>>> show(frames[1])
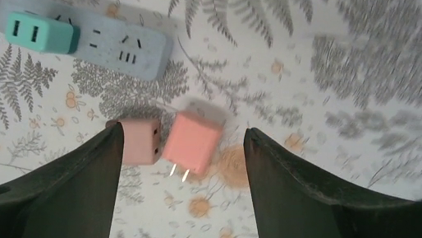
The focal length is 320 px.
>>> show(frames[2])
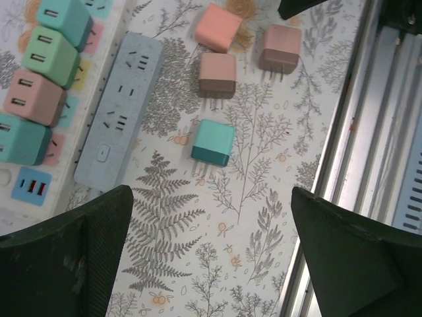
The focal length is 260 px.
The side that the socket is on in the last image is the left.
